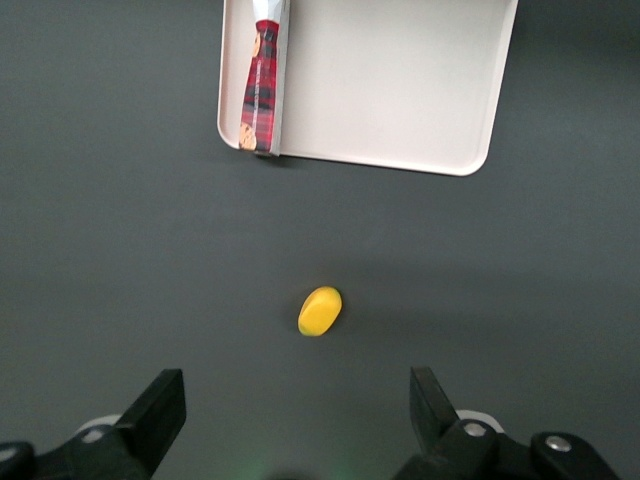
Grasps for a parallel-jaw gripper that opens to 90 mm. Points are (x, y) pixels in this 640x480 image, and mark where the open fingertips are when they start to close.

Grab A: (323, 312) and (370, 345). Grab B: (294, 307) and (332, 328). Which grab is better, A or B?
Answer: B

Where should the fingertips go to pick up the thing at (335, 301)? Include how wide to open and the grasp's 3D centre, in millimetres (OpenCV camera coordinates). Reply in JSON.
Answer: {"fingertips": [[299, 296], [338, 321]], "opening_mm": 67, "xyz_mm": [-6, 92, 562]}

